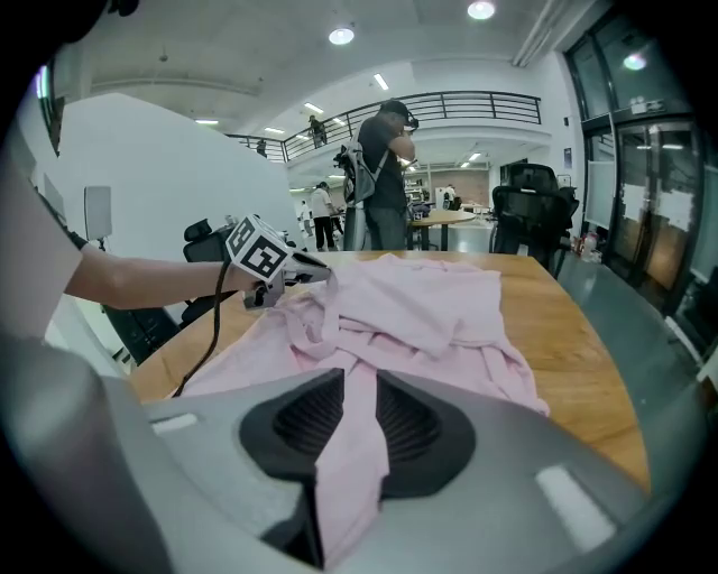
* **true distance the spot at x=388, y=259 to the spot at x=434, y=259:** 15.2 cm
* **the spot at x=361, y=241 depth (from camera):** 118.1 cm
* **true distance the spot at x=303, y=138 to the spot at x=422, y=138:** 382.5 cm
